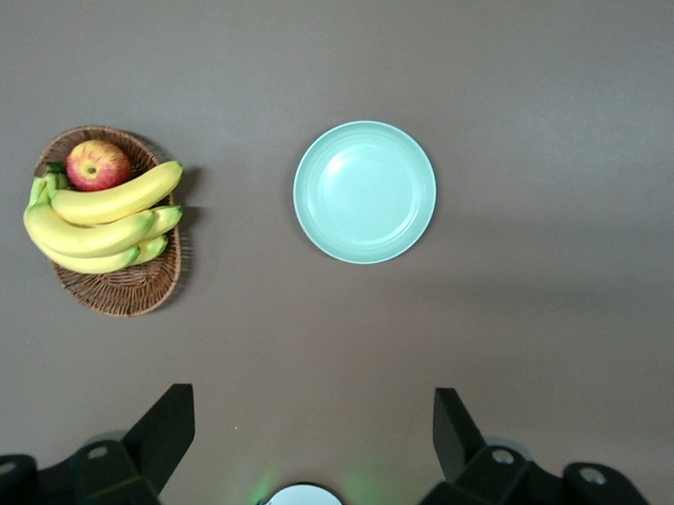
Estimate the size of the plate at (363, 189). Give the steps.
Actual span ≈ 19.8 cm
Edge pixels: (364, 121), (364, 263)
Apparent span = 263 - 121 = 142 px
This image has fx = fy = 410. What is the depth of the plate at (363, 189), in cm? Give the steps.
Distance = focal length * actual span / apparent span = 410 * 19.8 / 142 = 57.2 cm
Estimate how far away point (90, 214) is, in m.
0.53
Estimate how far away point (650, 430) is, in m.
0.66
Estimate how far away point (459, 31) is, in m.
0.54
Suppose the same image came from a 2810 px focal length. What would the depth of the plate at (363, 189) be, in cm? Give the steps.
Distance = focal length * actual span / apparent span = 2810 * 19.8 / 142 = 391.8 cm
